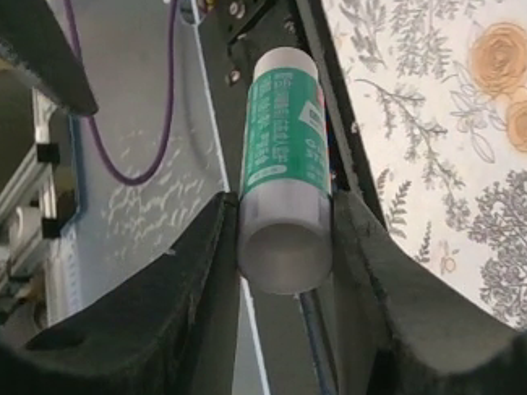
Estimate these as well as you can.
Question: The glue stick at 286,178 — depth, in cm?
Answer: Around 13.9 centimetres.

Question: The glue stick at 286,178: how wide, in cm?
Answer: Around 1.7 centimetres.

